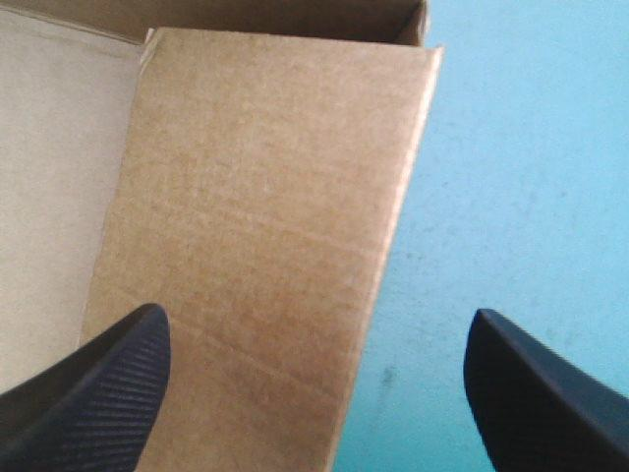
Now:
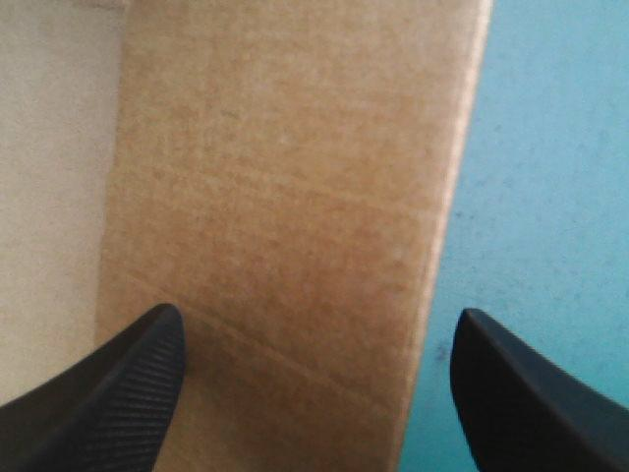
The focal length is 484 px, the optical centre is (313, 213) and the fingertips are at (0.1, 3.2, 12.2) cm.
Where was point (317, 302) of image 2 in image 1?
[284, 316]
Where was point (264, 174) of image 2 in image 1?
[248, 214]
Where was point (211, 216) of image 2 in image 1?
[200, 245]
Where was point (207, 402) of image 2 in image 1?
[184, 399]
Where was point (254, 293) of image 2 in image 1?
[231, 308]
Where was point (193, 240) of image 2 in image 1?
[182, 263]
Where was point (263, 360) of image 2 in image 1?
[236, 362]
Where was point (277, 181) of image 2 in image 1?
[258, 220]
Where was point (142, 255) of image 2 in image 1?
[134, 274]
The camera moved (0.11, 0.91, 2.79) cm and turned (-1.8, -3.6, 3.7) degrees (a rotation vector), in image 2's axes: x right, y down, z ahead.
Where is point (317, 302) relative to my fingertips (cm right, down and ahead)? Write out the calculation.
Match in image 1: (284, 316)
Lens distortion: small
With the camera's turn undone = (284, 316) rotated by (1.8, 3.6, -3.7) degrees = (321, 301)
Parallax in x = 321 - 317 = 4 px, too small to triangulate
Depth by eye ≈ 10.0 cm
Right of the camera = (x - centre x) * depth / focal length = (317 - 313) * 10.0 / 484 = 0.1 cm
Down from the camera = (y - centre y) * depth / focal length = (302 - 213) * 10.0 / 484 = 1.8 cm
Offset = (right, down, depth) - fingertips = (0.1, 1.8, 10.0) - (0.1, 3.2, 12.2) = (0.0, -1.4, -2.2) cm
If I closed now, would that point be between the fingertips? no
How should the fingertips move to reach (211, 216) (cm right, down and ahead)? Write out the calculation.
Match in image 1: (200, 245)
Lens distortion: small
With the camera's turn undone = (200, 245) rotated by (1.8, 3.6, -3.7) degrees = (234, 236)
Parallax in x = 234 - 211 = 23 px
Pixels from centre = 234 - 313 = -79 px
Depth = (focal length * move right - pixels from centre * move ahead) / parallax = (484 * 0.11 - (-79) * 2.79) / 23 = (53.24 - (-220.41)) / 23 = 273.65 / 23 = 11.9 cm
Right of the camera = (x - centre x) * depth / focal length = (211 - 313) * 11.9 / 484 = -2.5 cm
Down from the camera = (y - centre y) * depth / focal length = (216 - 213) * 11.9 / 484 = 0.1 cm
Offset = (right, down, depth) - fingertips = (-2.5, 0.1, 11.9) - (0.1, 3.2, 12.2) = (-2.6, -3.1, -0.3) cm
If I closed now, would that point be between the fingertips? no
